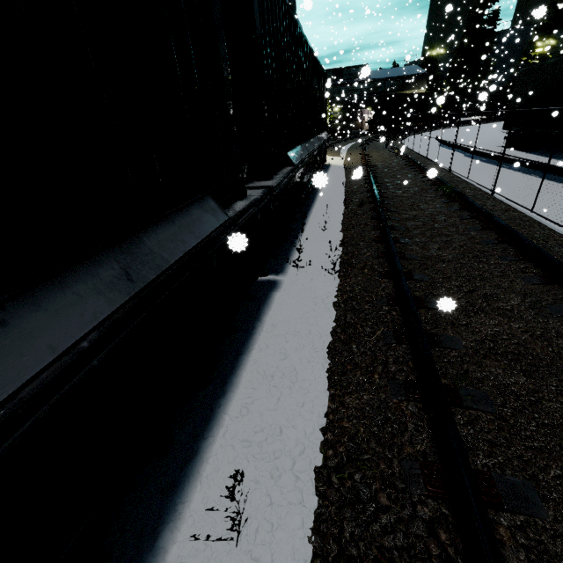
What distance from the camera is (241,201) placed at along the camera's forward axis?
10.5 ft

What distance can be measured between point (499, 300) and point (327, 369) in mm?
2496

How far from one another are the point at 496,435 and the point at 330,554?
58.7 inches

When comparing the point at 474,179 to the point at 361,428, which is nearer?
the point at 361,428

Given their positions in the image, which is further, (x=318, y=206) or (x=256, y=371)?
(x=318, y=206)

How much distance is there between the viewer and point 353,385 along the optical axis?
2.68 meters

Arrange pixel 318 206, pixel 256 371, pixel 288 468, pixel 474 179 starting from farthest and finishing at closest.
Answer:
pixel 474 179 > pixel 318 206 > pixel 256 371 > pixel 288 468

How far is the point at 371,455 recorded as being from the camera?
2.10 metres

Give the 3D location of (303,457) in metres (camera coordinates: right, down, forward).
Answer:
(0.17, 1.36, 2.17)

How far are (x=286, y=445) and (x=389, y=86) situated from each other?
6190cm

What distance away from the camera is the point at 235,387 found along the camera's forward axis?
2.68 meters

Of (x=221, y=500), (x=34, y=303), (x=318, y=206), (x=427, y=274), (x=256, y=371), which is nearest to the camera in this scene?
(x=34, y=303)

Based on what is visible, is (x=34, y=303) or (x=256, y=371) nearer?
(x=34, y=303)

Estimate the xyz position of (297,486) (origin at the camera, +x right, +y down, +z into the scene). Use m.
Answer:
(0.12, 1.46, 2.00)

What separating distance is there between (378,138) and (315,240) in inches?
1152

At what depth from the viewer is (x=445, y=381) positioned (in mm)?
2586

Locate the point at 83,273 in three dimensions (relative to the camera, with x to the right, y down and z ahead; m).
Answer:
(-0.92, -0.04, 1.31)

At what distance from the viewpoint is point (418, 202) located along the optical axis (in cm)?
772

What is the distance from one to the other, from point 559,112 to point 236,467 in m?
17.2

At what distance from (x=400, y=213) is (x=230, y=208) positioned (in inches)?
215

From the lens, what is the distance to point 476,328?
3184 mm

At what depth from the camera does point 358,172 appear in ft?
16.9

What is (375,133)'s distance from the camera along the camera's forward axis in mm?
36750
